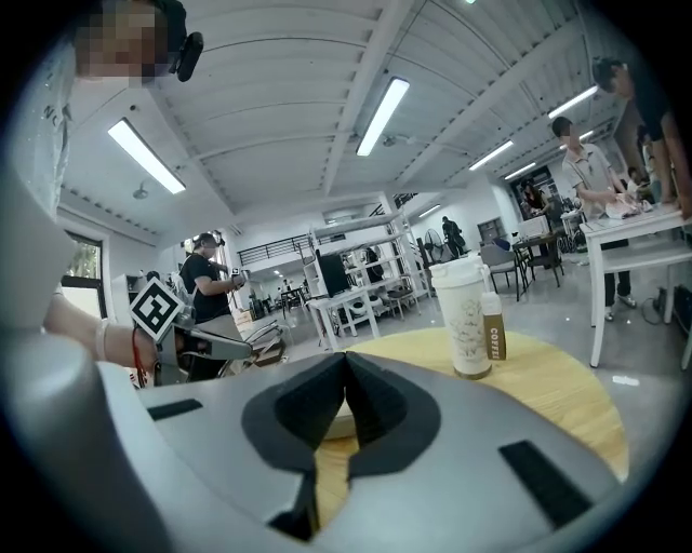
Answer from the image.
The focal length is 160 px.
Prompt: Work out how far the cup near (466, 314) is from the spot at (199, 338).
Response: About 37.6 cm.

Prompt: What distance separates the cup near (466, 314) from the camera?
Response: About 18.9 cm.

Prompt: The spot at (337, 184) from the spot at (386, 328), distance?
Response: About 301.1 cm.

